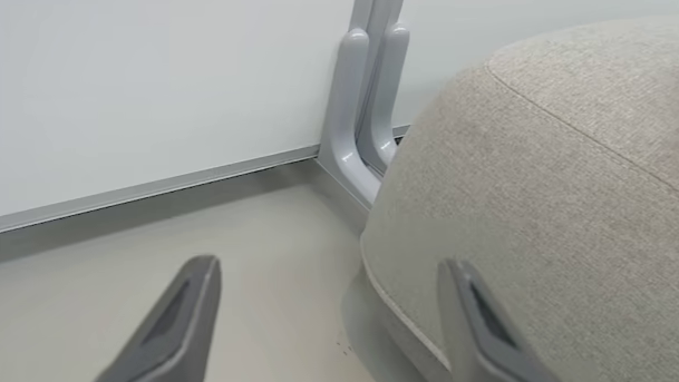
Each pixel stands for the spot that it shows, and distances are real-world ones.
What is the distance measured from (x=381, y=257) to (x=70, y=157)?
1.037 feet

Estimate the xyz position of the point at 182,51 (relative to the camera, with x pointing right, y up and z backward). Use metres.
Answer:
(-0.152, 0.134, -0.532)

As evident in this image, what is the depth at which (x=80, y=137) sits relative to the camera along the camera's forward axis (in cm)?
51.5

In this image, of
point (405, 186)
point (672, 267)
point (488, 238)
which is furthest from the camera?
point (405, 186)

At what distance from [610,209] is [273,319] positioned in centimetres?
36.5

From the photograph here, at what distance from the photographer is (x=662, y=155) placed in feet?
1.095

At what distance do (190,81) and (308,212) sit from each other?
25.3 cm

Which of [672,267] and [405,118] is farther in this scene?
[405,118]

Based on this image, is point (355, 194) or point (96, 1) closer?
point (96, 1)

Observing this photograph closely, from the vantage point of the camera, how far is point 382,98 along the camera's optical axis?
73.6 cm

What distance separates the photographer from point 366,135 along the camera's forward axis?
75.3 centimetres

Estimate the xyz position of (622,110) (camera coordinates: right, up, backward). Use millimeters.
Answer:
(181, 51, -361)

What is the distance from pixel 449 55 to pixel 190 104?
0.395 metres

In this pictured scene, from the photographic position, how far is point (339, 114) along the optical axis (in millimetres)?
700

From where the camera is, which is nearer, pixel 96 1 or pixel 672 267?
pixel 672 267

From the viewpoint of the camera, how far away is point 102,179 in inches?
21.98

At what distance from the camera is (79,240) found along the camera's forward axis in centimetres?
60.9

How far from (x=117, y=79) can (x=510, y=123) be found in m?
0.350

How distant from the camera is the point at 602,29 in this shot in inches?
18.37

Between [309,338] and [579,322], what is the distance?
0.999 feet

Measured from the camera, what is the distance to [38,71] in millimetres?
457

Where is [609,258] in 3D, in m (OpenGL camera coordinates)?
(0.161, -0.041, -0.327)

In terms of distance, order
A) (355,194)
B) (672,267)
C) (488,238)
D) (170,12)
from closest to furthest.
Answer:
1. (672,267)
2. (488,238)
3. (170,12)
4. (355,194)
